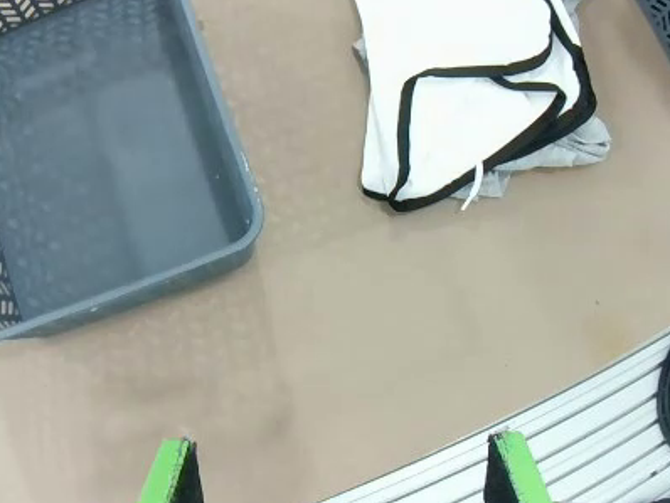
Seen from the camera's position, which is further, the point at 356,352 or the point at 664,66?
the point at 664,66

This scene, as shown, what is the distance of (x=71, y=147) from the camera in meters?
0.471

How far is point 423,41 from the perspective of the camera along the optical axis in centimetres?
47.2

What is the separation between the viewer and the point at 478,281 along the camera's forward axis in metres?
0.486

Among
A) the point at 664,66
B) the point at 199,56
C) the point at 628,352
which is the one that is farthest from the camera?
the point at 664,66

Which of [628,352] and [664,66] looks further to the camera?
[664,66]

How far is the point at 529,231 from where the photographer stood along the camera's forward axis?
1.630ft

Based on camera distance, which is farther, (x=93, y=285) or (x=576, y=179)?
(x=576, y=179)

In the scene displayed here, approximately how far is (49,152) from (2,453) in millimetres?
256

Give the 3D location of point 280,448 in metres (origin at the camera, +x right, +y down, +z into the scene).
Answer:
(-0.042, 0.153, 0.453)

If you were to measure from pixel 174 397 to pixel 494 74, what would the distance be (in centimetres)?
35.7

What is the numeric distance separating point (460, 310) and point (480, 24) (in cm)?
23.5

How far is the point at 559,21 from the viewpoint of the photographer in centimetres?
47.0

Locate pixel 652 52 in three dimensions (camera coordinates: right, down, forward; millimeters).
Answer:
(323, -203, 538)

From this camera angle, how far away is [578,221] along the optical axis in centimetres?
50.2

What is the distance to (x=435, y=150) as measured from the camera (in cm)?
46.2

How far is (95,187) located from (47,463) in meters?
0.230

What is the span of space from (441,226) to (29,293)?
0.342m

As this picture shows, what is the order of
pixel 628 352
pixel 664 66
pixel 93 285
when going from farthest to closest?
pixel 664 66
pixel 628 352
pixel 93 285

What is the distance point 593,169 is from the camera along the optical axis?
0.511m

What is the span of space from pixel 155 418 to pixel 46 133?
0.255m

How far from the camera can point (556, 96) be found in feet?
1.516

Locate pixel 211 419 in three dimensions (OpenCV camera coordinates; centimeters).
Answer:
(-9.6, 13.0, 45.2)
